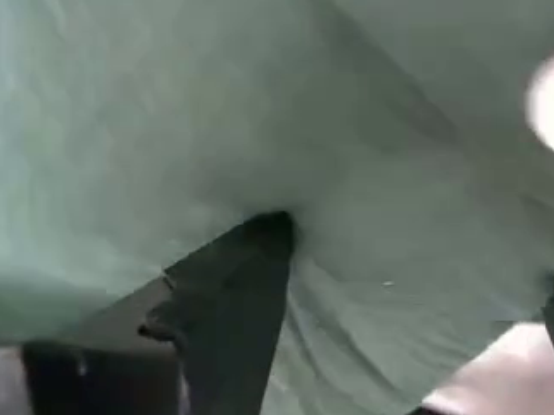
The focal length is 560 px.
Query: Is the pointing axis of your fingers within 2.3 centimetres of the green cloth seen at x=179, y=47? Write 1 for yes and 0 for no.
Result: 0
